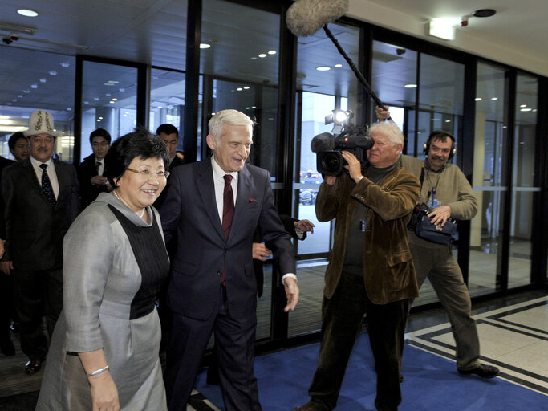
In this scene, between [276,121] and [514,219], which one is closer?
[276,121]

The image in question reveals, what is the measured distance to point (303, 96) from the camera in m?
4.24

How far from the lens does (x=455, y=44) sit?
518cm

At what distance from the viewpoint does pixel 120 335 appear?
5.07 feet

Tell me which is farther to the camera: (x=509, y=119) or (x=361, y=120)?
(x=509, y=119)

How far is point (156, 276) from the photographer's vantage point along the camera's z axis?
1.66 m

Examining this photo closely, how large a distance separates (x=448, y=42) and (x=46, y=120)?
4052 mm

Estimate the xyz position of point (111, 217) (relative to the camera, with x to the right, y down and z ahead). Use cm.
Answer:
(-53, 4, 154)

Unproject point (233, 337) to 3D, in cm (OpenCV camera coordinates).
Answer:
(-19, 62, 222)

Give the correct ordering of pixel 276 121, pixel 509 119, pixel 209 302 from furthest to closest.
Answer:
pixel 509 119
pixel 276 121
pixel 209 302

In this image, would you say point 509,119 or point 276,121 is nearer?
point 276,121

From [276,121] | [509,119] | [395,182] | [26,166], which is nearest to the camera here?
[395,182]

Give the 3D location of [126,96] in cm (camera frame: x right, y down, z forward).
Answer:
(-227, -167, 724)

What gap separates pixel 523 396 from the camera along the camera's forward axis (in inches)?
129

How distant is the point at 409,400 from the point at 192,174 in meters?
2.13

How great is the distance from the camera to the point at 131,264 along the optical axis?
156cm

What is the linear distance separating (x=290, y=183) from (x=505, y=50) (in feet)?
12.3

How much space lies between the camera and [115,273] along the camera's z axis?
152cm

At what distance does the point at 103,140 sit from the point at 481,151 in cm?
444

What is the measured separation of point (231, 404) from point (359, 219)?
1.19 metres

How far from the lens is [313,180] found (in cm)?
432

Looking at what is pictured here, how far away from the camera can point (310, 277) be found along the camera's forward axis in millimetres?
6393

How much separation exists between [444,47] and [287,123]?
245 cm
